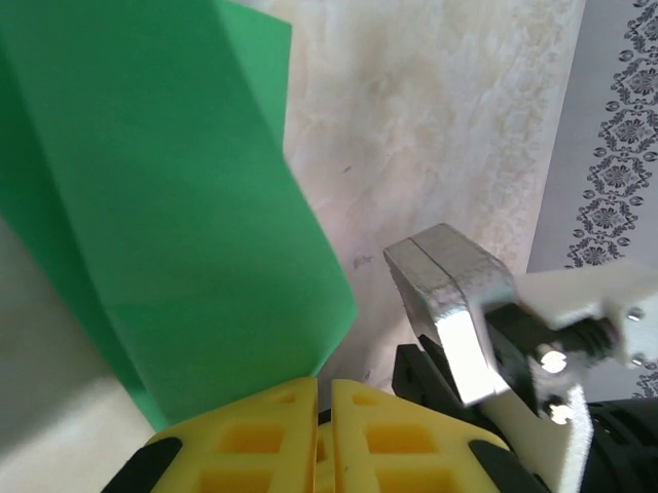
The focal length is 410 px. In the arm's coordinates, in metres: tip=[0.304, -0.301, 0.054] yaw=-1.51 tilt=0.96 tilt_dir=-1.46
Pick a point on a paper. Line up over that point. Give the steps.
Paper: at (176, 205)
Going straight down, the gripper lands at: (268, 368)
Offset right in the picture ≈ -0.007 m
Offset up in the picture ≈ 0.043 m
Picture right, in the arm's axes = (cos(yaw), sin(yaw)) = (cos(-1.51), sin(-1.51)) = (0.061, -0.998)
Picture up, in the arm's axes = (-sin(yaw), cos(yaw)) = (0.998, 0.061)
Move = offset right × picture right + offset up × picture up = -0.007 × (0.061, -0.998) + 0.043 × (0.998, 0.061) = (0.042, 0.010) m
Target = tip + move = (0.304, -0.301) + (0.042, 0.010) = (0.346, -0.291) m
Length of the move = √(0.042² + 0.010²) = 0.043 m
Lined up to begin with (within 0.02 m)? 0.043 ≥ 0.02, so no
